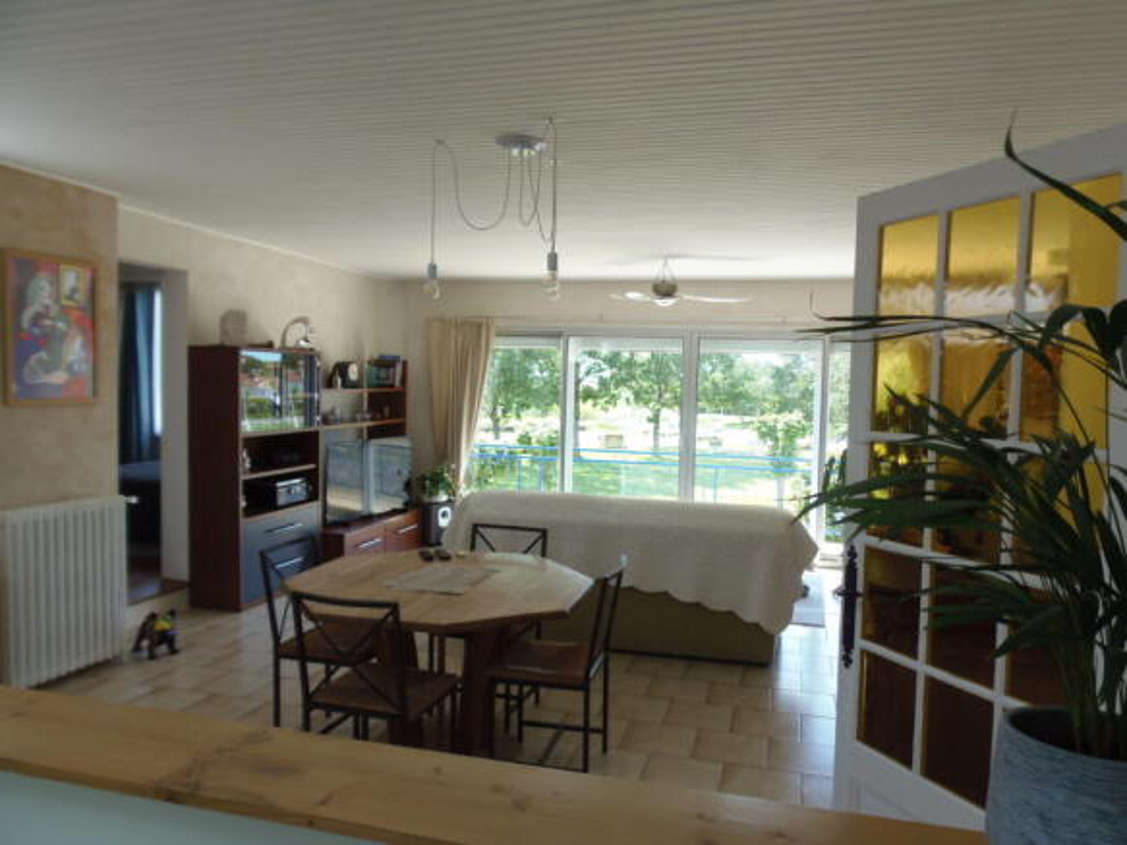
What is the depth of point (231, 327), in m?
5.234
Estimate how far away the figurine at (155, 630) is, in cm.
434.3
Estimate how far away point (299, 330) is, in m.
5.748
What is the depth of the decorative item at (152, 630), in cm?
434.3
